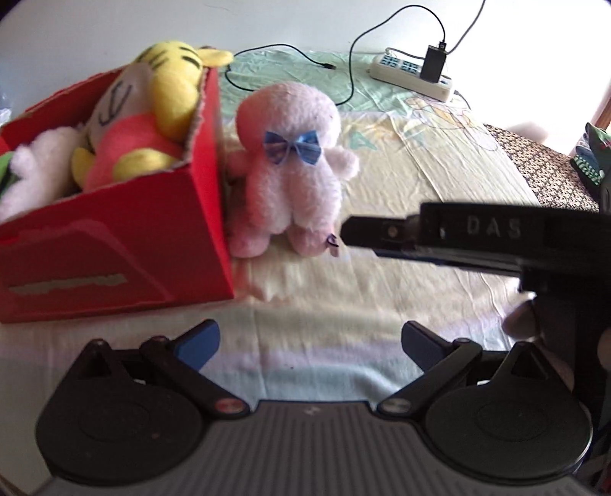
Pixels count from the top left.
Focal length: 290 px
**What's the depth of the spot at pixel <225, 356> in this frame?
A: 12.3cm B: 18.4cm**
B

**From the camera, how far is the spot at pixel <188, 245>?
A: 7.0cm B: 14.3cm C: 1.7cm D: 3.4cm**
B

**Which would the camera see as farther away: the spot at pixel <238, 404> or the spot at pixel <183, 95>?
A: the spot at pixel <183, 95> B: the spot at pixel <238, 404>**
A

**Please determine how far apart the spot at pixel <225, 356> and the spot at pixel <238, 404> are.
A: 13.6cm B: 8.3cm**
A

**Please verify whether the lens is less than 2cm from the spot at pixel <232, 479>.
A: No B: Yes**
A

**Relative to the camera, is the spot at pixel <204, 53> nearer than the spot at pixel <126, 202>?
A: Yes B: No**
B

